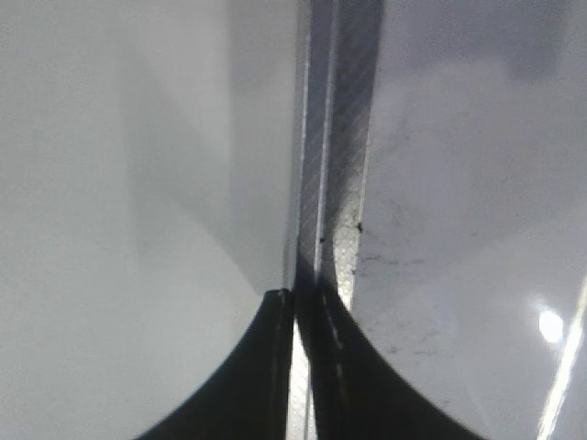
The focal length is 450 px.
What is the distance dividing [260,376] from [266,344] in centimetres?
1.1

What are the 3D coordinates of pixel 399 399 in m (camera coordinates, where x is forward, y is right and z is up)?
(0.071, 0.017, -0.031)

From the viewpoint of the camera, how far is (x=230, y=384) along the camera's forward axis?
0.247 ft

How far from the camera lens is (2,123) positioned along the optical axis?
120 mm

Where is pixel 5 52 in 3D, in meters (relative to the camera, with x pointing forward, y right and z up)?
(0.114, -0.072, 0.038)

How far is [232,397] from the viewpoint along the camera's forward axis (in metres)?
0.071

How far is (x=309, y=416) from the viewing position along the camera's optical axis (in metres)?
0.141

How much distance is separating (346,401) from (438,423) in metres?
0.014

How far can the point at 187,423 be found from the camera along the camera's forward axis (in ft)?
0.210

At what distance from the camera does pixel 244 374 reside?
0.078m

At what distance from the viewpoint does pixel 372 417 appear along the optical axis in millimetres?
66

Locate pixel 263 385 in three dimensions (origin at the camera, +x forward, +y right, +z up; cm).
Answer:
(7.5, -0.5, -3.0)

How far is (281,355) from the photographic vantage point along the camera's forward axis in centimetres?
8.9

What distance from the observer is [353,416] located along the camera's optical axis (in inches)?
2.61
